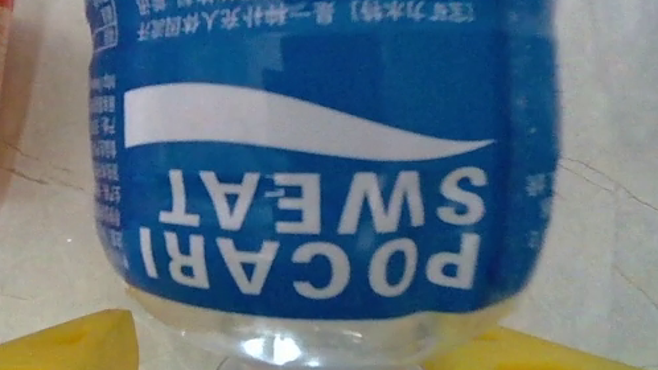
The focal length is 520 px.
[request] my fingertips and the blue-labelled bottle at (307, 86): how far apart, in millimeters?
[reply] Something like 60 millimeters.
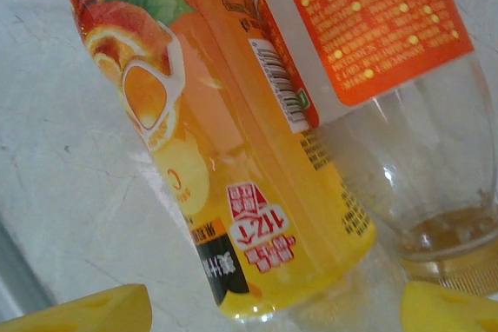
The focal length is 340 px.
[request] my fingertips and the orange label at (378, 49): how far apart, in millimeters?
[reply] Something like 75 millimeters.
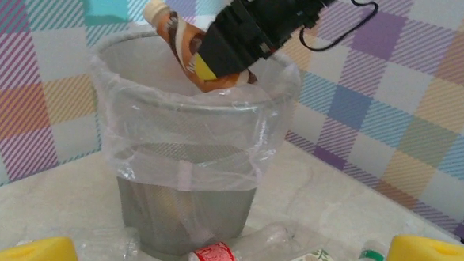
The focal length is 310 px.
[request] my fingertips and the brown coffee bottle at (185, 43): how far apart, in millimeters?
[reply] Something like 311 millimeters.
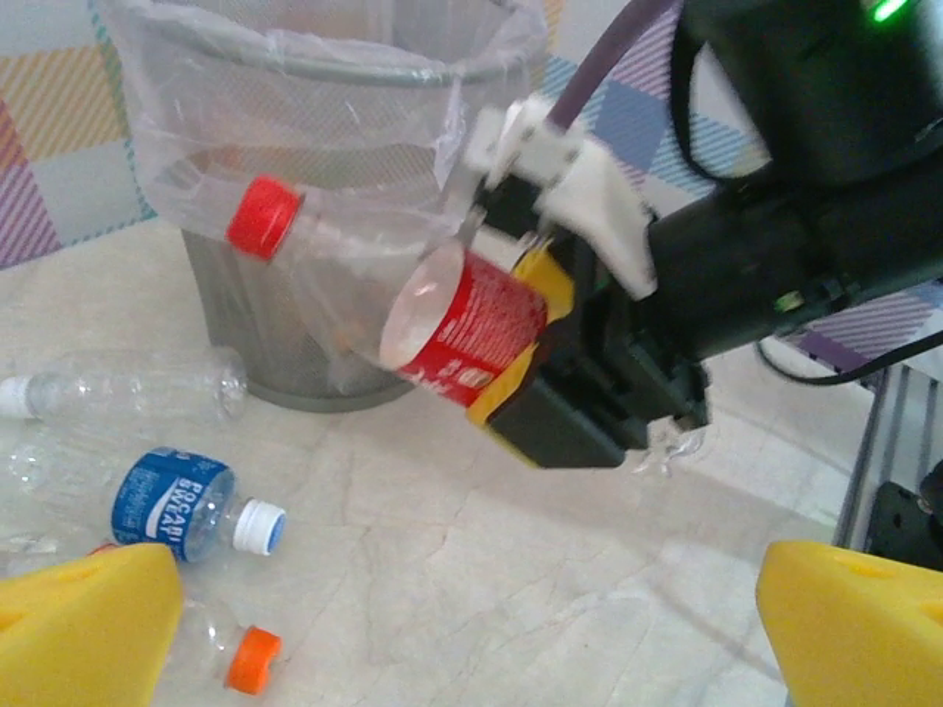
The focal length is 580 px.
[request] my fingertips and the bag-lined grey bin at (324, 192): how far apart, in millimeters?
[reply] Something like 261 millimeters.
